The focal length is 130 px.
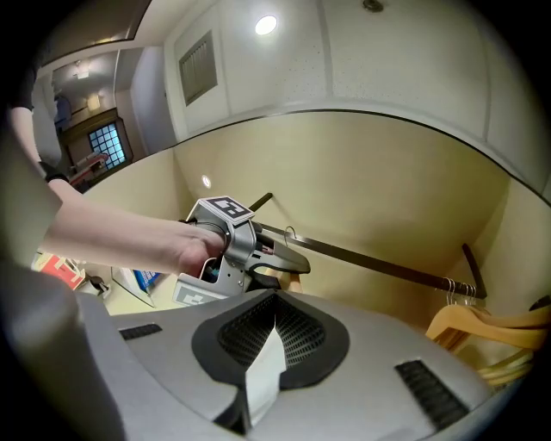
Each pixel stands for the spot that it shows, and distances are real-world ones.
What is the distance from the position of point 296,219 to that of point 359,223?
0.243 m

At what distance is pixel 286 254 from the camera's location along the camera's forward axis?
180 millimetres

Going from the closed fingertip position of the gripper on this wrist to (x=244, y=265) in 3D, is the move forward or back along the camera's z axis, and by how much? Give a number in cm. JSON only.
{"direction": "forward", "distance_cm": 3.0}

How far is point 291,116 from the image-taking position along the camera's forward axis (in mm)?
317

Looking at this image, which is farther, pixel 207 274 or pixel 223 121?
pixel 223 121

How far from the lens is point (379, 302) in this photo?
379mm

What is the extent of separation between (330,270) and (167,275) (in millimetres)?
820

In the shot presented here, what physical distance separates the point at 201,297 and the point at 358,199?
437 mm

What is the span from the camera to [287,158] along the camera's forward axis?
40.6 cm

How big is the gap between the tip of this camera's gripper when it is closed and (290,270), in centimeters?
7.3

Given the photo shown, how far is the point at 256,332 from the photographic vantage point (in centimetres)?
7.7

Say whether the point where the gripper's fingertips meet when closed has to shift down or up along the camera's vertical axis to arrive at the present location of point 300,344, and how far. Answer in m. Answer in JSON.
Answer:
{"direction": "down", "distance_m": 0.029}

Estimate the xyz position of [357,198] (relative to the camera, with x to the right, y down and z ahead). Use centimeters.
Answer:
(24.9, -7.6, 36.1)

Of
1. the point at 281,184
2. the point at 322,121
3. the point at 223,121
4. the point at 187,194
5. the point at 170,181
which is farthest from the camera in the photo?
the point at 187,194

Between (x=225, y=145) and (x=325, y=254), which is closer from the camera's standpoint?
(x=325, y=254)

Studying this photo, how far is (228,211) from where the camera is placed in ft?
0.530

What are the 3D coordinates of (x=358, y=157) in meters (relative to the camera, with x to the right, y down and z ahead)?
(0.220, -0.178, 0.296)

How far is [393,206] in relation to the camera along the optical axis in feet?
1.011

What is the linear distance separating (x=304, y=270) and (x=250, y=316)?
0.124m

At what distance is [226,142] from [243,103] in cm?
22.7

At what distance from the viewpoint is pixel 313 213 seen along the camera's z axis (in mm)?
479

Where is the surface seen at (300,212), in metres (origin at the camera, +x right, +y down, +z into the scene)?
(0.096, -0.043, 0.509)

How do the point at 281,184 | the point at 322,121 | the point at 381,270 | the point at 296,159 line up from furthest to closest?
1. the point at 281,184
2. the point at 296,159
3. the point at 322,121
4. the point at 381,270

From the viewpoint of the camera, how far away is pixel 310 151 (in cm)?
35.5

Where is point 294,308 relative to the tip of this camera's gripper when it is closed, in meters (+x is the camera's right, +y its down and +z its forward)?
(0.019, 0.004, -0.029)

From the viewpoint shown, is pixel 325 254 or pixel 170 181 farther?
pixel 170 181

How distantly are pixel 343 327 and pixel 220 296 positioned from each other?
101 mm
